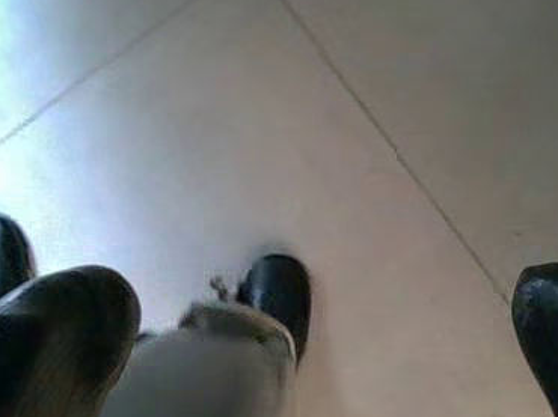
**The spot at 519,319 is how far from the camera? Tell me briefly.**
It's about 98 mm away.

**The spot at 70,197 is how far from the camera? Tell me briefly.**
It's about 636 mm away.

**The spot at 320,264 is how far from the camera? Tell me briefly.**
It's about 615 mm away.

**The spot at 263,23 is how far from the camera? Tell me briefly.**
It's about 619 mm away.

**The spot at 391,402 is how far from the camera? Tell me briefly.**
It's about 611 mm away.

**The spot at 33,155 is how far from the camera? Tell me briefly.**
It's about 640 mm away.

